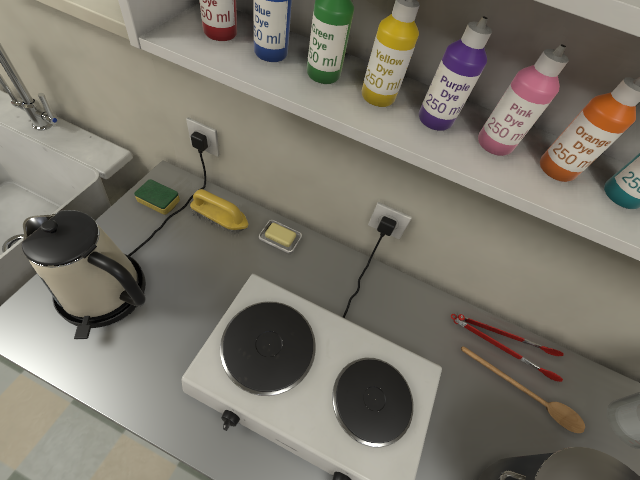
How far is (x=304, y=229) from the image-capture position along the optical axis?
0.996m

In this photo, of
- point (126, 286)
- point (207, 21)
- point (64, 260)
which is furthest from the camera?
point (126, 286)

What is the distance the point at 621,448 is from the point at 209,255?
1.035 meters

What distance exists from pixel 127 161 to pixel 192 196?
0.904ft

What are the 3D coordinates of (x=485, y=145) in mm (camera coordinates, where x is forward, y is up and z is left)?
(496, 130, -227)

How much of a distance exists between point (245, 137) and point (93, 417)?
1.315 metres

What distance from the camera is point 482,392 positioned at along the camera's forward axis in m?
0.816

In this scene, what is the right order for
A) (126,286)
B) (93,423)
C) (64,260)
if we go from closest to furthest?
(64,260) < (126,286) < (93,423)

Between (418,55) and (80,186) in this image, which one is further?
(80,186)

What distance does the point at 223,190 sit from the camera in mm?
1031

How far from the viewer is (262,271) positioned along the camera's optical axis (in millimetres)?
905

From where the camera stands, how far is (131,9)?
0.500m

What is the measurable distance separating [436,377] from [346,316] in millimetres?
238

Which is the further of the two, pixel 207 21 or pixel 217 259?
pixel 217 259

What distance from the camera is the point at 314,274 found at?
0.922 metres

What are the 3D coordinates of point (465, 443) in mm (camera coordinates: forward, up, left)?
(751, -423, -303)

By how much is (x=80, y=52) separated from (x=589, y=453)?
52.38 inches

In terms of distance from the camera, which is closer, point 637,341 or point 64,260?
point 64,260

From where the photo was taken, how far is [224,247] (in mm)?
927

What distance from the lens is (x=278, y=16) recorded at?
491mm

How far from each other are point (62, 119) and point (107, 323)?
0.741m

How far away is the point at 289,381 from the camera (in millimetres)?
687

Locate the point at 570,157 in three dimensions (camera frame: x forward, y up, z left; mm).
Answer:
(457, 104, -317)
